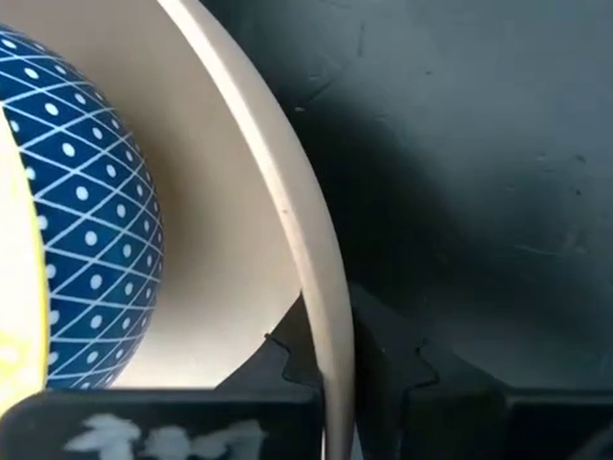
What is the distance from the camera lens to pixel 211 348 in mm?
138

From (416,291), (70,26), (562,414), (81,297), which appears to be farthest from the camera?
(416,291)

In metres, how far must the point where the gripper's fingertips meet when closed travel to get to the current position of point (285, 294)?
0.015

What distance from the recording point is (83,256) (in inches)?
3.41

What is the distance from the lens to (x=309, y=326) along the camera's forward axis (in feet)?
0.255

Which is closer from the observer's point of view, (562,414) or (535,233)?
(562,414)

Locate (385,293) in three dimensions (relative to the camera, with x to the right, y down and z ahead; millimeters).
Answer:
(29, 24, 156)

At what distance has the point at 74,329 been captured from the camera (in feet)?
0.284

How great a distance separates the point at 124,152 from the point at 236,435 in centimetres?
8.6

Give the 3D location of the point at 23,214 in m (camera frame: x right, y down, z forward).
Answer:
(-0.055, -0.003, 0.078)

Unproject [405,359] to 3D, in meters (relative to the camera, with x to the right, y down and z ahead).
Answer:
(0.016, 0.021, 0.066)

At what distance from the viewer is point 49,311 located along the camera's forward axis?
0.266ft

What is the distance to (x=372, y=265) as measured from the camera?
0.157 metres

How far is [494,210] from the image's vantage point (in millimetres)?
136

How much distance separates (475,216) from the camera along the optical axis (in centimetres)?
13.9

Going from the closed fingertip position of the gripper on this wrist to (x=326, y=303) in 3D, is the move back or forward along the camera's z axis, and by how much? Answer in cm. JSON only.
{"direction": "back", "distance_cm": 3.4}

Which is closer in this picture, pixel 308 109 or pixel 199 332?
pixel 199 332

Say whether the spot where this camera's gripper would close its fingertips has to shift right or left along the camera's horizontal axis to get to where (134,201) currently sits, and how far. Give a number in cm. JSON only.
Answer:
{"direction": "left", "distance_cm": 4.9}

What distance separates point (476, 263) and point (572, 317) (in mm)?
31

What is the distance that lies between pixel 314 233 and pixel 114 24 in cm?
9.0

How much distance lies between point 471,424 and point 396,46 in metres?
0.134

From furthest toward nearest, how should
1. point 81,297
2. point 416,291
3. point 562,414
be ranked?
1. point 416,291
2. point 81,297
3. point 562,414

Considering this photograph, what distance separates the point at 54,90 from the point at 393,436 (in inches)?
3.87

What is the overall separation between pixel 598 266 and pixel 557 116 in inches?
1.82

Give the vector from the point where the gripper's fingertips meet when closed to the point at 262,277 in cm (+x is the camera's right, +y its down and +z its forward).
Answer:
(-1.9, -0.5, 1.2)

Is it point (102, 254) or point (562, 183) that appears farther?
point (562, 183)

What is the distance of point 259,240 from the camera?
11.9 cm
